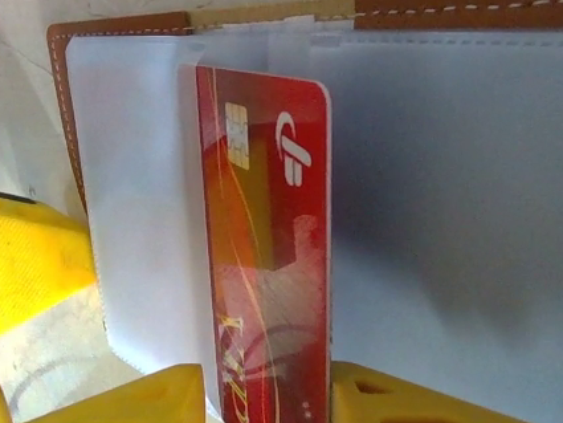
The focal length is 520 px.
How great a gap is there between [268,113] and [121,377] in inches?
5.68

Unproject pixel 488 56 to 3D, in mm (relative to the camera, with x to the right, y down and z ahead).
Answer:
(30, -23, 77)

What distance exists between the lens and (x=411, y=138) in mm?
85

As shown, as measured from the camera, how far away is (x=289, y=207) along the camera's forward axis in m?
0.081

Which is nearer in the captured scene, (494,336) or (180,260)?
(494,336)

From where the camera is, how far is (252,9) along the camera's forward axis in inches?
4.14

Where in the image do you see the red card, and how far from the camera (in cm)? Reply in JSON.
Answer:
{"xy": [265, 273], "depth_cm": 9.2}

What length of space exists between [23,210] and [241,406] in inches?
4.21

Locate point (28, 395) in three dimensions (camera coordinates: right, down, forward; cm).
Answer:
(-13.3, 9.7, 26.7)

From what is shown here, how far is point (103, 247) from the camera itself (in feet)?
0.482

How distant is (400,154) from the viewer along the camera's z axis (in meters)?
0.087

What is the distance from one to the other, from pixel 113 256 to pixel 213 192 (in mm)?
56

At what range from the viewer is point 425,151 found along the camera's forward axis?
0.084 meters

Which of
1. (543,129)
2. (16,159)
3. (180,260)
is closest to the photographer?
(543,129)

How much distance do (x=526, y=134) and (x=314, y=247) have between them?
3.4 cm

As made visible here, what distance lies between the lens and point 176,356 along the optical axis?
138mm

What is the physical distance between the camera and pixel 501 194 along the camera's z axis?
79 millimetres

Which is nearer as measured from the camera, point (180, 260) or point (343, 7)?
point (343, 7)
